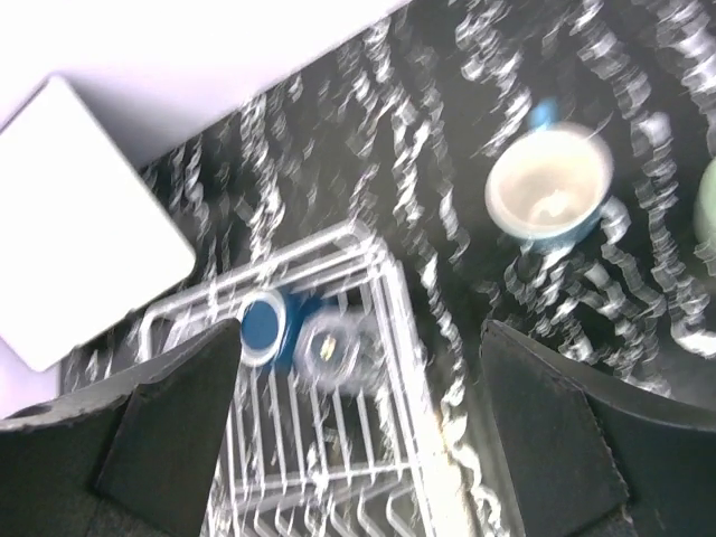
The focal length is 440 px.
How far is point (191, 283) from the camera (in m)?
0.647
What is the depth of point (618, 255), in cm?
38.3
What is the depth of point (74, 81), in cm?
57.4
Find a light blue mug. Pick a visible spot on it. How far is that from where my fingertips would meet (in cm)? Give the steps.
Where the fingertips would meet: pixel (357, 330), depth ≈ 14.9 cm
Light blue mug: pixel (548, 185), depth ≈ 39.8 cm
Ahead = object depth − fingertip depth = 39.8 − 14.9 = 24.9 cm
Right of the fingertips ≈ 17.2 cm
Down from the fingertips ≈ -10.0 cm
Distance = √(ahead² + right² + down²) = √(24.9² + 17.2² + (-10.0)²) = 31.9 cm
